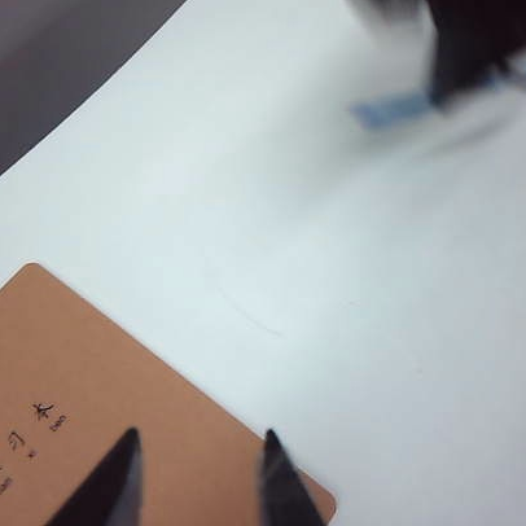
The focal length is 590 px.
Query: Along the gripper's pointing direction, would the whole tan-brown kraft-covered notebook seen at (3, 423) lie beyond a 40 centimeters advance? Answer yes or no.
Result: no
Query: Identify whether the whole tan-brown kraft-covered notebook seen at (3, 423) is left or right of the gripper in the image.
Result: left
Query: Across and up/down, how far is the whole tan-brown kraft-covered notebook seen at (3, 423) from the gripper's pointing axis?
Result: left: 14.6 centimeters; down: 20.4 centimeters
